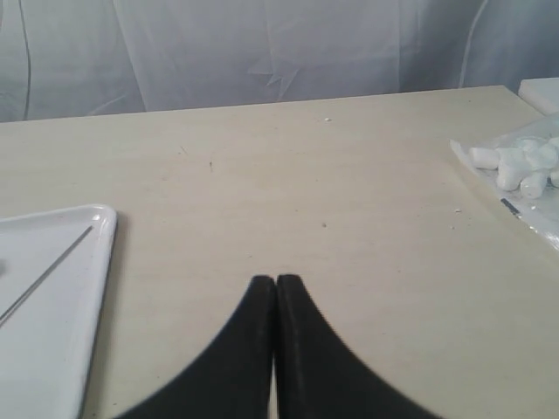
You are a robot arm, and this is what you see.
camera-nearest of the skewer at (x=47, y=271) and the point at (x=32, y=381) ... The point at (x=32, y=381).
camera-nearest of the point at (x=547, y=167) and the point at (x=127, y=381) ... The point at (x=127, y=381).
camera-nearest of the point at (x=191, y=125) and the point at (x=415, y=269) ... The point at (x=415, y=269).
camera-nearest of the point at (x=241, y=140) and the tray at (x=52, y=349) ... The tray at (x=52, y=349).
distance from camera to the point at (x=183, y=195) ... 19 inches.
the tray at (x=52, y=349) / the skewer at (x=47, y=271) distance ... 4 inches.
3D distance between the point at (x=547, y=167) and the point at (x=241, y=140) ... 14 inches.
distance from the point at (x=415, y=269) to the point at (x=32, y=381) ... 12 inches.
